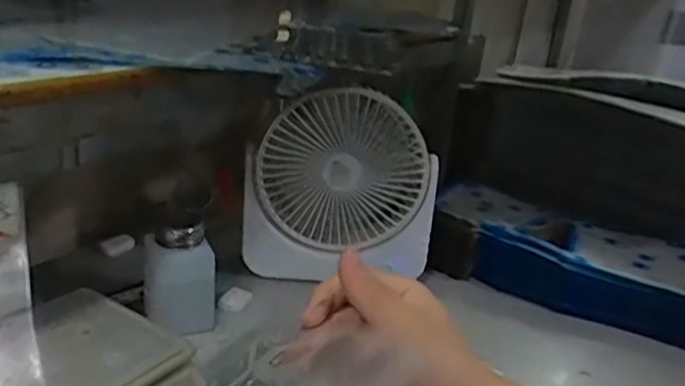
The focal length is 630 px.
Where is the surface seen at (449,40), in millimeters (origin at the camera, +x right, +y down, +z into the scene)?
(119, -169, 702)

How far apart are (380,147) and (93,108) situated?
34.9 centimetres

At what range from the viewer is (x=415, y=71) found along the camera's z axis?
83.5 centimetres

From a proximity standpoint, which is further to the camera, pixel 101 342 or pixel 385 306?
pixel 101 342

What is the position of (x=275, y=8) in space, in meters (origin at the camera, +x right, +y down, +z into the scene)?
(-0.091, -0.250, 0.856)

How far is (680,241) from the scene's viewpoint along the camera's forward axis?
72.5 centimetres

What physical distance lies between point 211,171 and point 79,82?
489 mm

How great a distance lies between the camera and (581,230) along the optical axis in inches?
28.12

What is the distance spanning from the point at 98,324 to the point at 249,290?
0.18 meters

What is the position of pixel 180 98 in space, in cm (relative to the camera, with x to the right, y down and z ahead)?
(-10.3, -6.0, 40.3)

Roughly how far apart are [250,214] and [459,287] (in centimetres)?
23.8

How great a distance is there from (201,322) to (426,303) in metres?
0.26

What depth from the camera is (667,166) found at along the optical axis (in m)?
0.74

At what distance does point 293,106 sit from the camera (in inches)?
23.44

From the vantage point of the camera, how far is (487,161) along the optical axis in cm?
85.2

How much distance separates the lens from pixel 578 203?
2.521 ft

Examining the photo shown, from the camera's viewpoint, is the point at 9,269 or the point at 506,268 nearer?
the point at 9,269

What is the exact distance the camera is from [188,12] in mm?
763

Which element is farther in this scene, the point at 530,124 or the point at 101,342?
the point at 530,124

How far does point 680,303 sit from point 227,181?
0.54 metres

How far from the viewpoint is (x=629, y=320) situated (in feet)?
2.11

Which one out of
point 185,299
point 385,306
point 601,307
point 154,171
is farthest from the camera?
point 154,171

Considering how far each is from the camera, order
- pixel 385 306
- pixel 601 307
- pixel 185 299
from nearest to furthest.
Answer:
pixel 385 306 < pixel 185 299 < pixel 601 307
